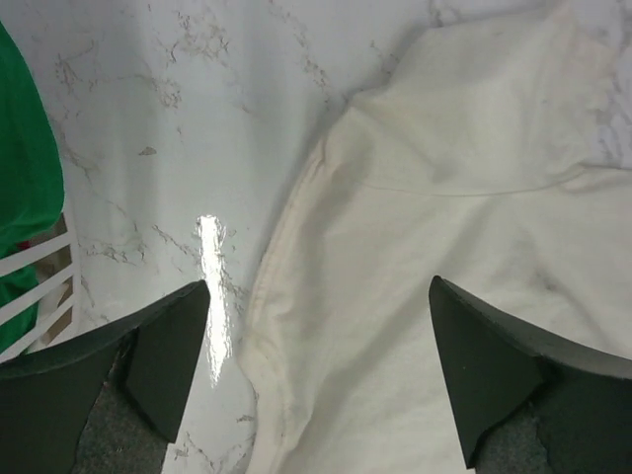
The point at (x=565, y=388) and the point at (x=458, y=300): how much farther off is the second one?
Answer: Just about 2.0 in.
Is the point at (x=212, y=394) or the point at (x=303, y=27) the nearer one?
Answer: The closer one is the point at (x=303, y=27).
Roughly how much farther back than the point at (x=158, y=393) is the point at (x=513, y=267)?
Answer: Estimated 8.7 in.
